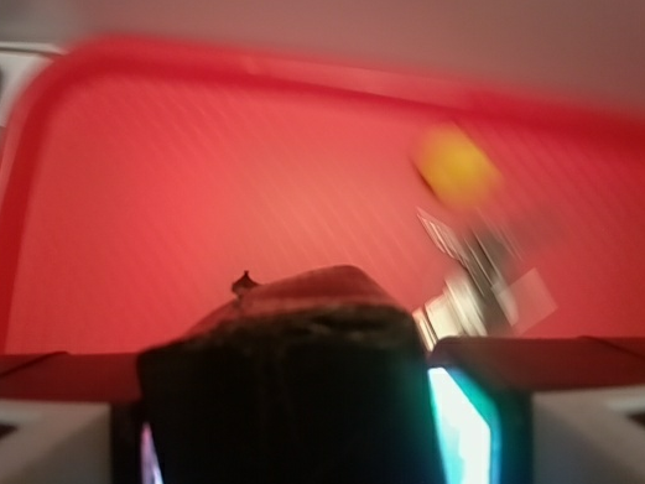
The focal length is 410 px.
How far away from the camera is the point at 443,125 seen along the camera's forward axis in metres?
0.229

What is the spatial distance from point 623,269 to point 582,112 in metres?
0.093

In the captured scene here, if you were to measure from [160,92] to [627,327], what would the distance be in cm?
29.8

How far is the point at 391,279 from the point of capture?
0.739 feet

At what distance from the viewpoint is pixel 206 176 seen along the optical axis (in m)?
0.224

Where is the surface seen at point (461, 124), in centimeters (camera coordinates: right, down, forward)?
(7.8, -6.6, 23.0)

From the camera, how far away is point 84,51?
0.217 m

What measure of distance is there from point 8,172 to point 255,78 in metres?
0.147

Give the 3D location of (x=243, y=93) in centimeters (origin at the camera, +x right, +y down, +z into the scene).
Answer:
(-4.5, -8.4, 22.6)

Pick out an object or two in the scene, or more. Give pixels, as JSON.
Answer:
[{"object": "black box", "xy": [285, 411]}]

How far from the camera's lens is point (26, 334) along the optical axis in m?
0.216

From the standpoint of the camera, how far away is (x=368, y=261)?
0.225 meters

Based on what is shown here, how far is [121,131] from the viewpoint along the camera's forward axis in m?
0.223

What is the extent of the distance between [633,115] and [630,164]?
0.092 ft

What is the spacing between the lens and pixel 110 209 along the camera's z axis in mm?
221
